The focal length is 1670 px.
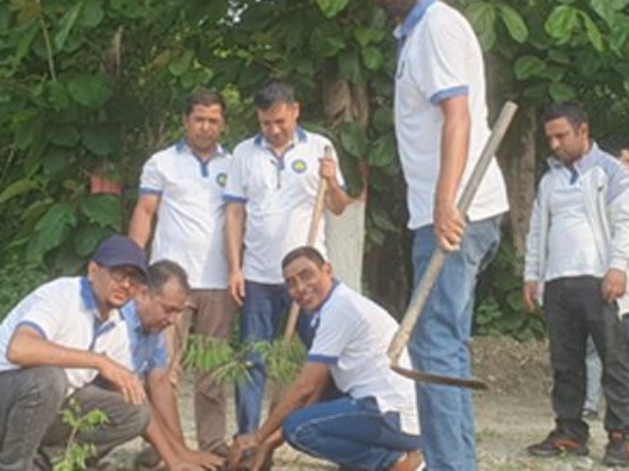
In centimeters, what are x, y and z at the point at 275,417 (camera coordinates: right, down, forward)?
(-10, 48, 441)

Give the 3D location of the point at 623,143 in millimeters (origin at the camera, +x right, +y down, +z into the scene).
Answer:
(968, -290, 5226)

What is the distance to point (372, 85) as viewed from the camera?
5.35 meters

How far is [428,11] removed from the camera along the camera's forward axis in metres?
3.99

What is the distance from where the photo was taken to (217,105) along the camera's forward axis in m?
4.85

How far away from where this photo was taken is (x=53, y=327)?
399 centimetres

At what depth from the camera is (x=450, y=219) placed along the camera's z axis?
385 centimetres

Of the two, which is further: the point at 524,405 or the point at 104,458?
the point at 524,405

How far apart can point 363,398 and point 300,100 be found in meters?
1.33

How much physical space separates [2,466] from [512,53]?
206 centimetres

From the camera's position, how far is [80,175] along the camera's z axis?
5177mm

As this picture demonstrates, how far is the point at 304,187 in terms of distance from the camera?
4818 millimetres

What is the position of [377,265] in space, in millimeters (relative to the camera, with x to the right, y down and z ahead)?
(180, 85, 4790)

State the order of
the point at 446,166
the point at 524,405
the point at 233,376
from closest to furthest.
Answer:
the point at 446,166, the point at 233,376, the point at 524,405

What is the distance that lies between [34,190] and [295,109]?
2.87 ft

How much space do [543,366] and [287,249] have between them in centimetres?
131

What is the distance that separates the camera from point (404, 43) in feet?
13.4

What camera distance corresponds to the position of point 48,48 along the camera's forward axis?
5.23 meters

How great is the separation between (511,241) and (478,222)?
1.35 meters

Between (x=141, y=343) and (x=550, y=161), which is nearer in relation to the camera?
(x=141, y=343)

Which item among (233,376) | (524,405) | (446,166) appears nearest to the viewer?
(446,166)

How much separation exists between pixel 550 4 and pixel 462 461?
1.68 m
